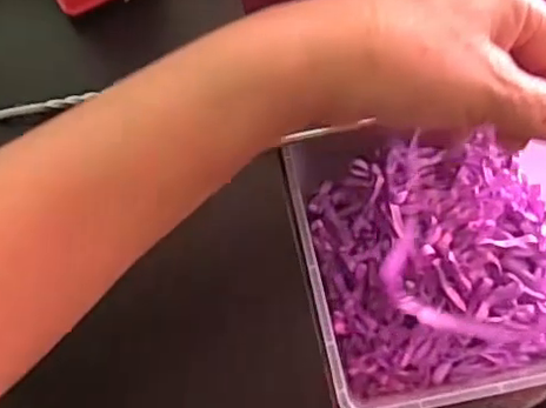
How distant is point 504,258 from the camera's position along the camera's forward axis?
0.759 m

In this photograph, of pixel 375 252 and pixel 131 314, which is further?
pixel 375 252

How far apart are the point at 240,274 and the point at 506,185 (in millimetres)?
392

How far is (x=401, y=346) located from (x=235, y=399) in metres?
0.294

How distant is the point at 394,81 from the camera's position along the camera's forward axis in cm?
22.3

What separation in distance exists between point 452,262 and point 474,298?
0.178 feet

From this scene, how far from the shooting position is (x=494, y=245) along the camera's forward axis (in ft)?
2.482

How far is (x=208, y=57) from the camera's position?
22.0cm

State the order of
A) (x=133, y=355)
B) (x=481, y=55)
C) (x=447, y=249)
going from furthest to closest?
(x=447, y=249)
(x=133, y=355)
(x=481, y=55)

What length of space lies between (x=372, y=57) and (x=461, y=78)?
0.033m

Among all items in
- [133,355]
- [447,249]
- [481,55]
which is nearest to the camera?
[481,55]

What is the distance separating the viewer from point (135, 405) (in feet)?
1.648

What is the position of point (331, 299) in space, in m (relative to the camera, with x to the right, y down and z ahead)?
(0.067, 0.108, 0.816)

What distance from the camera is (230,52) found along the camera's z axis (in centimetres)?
21.9

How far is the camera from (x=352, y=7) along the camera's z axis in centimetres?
22.2

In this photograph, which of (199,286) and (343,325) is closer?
(199,286)

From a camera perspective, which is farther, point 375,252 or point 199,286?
point 375,252

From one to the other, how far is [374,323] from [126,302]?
0.356 metres

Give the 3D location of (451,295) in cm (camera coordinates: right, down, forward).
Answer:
(18.9, 9.6, 75.1)

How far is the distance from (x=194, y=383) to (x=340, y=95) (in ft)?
1.133

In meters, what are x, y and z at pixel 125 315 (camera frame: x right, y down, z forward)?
(-0.105, 0.079, 0.509)

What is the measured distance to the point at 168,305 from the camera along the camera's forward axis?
20.54 inches

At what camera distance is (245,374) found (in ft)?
1.755
